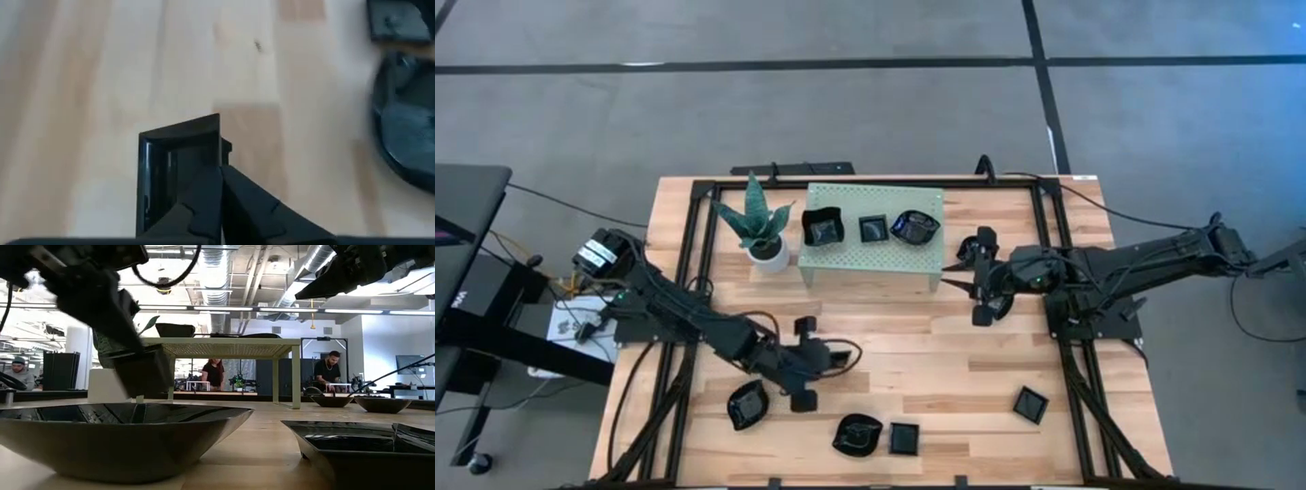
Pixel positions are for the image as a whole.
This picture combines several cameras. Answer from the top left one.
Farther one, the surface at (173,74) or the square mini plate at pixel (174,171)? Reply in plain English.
I'd go with the surface at (173,74).
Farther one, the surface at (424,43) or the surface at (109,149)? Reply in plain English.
I'd go with the surface at (424,43).
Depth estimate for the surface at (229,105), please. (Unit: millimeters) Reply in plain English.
About 207 millimeters.
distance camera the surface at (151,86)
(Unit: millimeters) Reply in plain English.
Maybe 211 millimeters.
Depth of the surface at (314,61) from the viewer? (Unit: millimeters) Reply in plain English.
225 millimeters.
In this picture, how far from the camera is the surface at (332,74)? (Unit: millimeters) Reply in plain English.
Roughly 221 millimeters.
